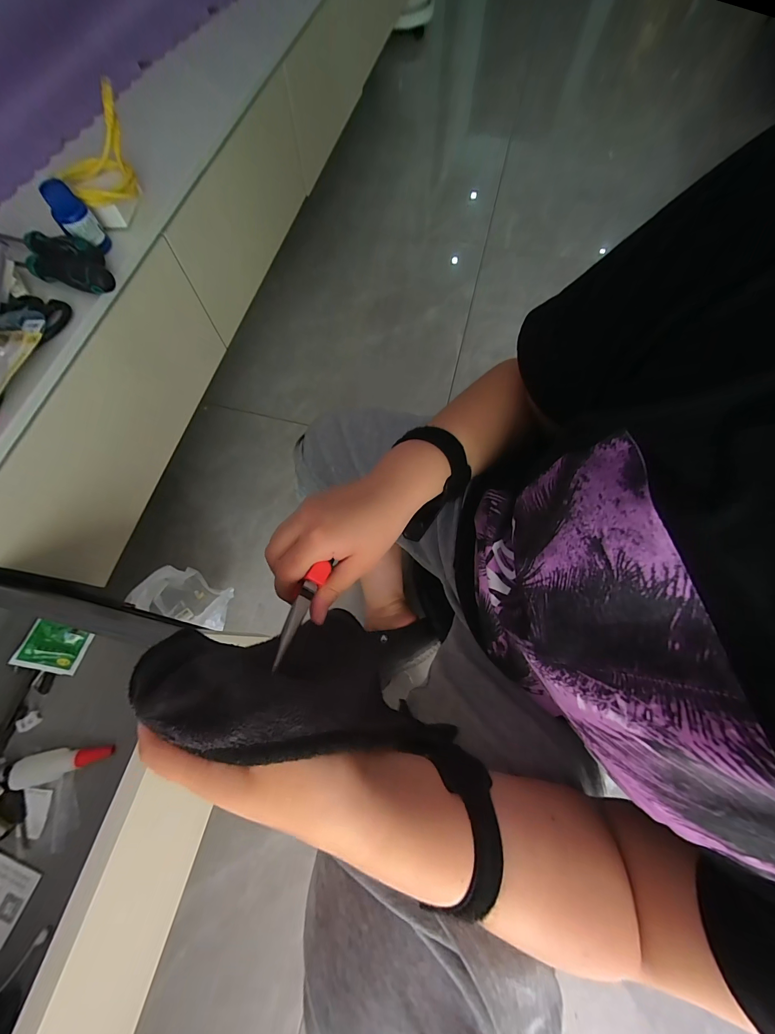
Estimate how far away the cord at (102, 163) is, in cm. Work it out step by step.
Edges: (101, 80), (134, 200)
Physical size ≈ 16.5 cm
Size in pixels = √((134 - 101)² + (200 - 80)²) = 124 px
Focal length ≈ 350 px
Distance = focal length · physical size / size in pixels = 350 · 16.5 / 124 = 46.6 cm
